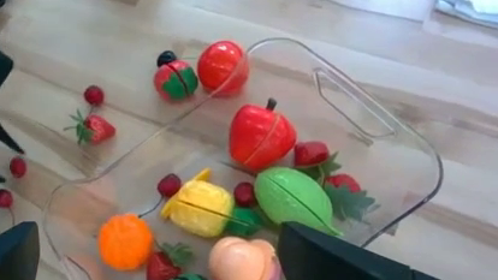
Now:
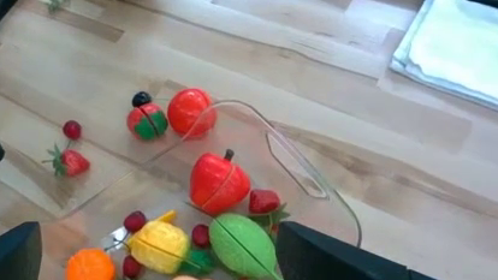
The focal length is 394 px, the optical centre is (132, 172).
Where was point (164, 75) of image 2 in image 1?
[187, 34]
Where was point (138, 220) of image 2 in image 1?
[173, 183]
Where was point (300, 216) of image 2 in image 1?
[350, 167]
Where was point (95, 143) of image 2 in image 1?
[119, 108]
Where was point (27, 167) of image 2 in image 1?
[47, 138]
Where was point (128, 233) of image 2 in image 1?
[162, 198]
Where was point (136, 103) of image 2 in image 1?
[162, 63]
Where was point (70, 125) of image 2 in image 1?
[91, 90]
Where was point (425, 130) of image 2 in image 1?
[481, 70]
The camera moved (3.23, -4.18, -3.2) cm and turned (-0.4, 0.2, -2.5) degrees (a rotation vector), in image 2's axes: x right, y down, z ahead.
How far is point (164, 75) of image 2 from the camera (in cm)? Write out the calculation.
In image 1: (187, 34)
Lens distortion: small
Without the rotation = (187, 34) rotated by (0.4, -0.2, 2.5) degrees = (192, 33)
Parallax in y = 33 - 75 = -42 px
Pixels from centre = 33 - 172 = -139 px
Depth = (focal length * move down - pixels from centre * move ahead) / parallax = (394 * (-4.18) - (-139) * (-3.2)) / (-42) = (-1646.92 - 444.8) / (-42) = -2091.72 / (-42) = 49.8 cm
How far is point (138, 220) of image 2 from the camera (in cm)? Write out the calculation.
In image 1: (173, 183)
Lens distortion: small
Without the rotation = (173, 183) rotated by (0.4, -0.2, 2.5) degrees = (171, 182)
Parallax in y = 182 - 220 = -38 px
Pixels from centre = 182 - 172 = 10 px
Depth = (focal length * move down - pixels from centre * move ahead) / parallax = (394 * (-4.18) - 10 * (-3.2)) / (-38) = (-1646.92 - (-32)) / (-38) = -1614.92 / (-38) = 42.5 cm
